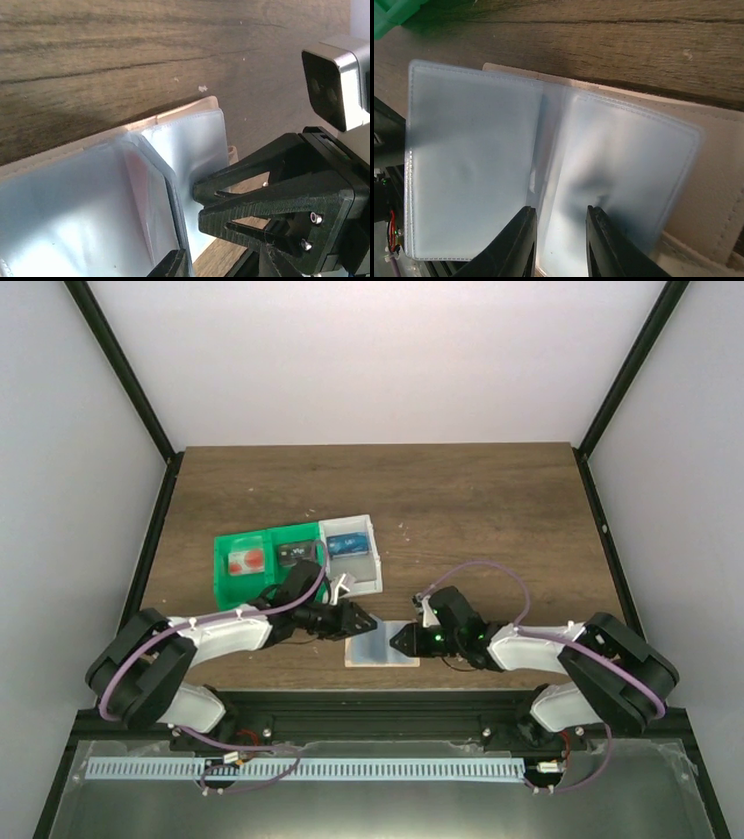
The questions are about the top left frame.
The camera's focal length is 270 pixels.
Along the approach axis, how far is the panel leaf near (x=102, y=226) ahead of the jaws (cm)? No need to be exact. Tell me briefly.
Around 3 centimeters forward.
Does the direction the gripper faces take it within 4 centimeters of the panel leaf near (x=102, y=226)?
nope
